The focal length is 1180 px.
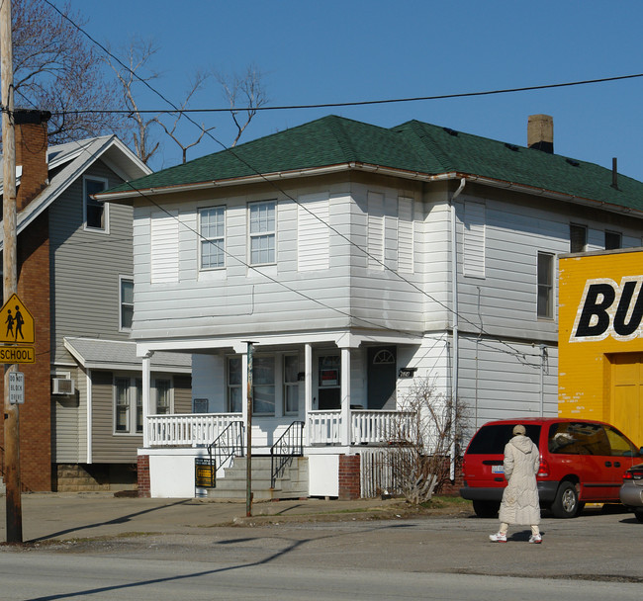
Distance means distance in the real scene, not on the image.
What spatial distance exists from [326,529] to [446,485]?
7.61 meters

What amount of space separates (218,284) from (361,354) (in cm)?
373

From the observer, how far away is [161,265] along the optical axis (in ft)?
93.9

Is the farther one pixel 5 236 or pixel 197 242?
pixel 197 242

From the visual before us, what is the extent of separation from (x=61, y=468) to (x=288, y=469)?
10.4 meters

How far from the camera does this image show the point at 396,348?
27.1 metres

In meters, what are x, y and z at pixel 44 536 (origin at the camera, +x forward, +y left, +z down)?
(19.16, 4.51, 3.83)

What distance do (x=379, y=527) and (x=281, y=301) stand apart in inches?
335

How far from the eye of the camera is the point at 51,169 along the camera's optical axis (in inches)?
1348

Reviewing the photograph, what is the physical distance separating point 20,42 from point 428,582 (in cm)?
3681

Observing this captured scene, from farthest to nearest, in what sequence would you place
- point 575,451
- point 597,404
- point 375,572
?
point 597,404 → point 575,451 → point 375,572

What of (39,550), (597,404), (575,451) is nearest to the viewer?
(39,550)

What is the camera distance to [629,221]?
3197 cm

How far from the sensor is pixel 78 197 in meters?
34.6

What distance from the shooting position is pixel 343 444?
82.5 ft

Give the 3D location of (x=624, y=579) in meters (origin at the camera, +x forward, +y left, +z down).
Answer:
(12.03, -3.09, 2.85)

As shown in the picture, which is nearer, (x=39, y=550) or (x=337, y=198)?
(x=39, y=550)

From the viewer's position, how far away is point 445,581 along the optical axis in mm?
12016

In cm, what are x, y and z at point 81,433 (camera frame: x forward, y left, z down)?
(3391, 690, 382)

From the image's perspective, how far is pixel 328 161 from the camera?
84.3 feet

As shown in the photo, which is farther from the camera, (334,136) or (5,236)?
(334,136)

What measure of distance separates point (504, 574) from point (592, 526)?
20.2ft

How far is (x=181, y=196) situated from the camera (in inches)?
1118
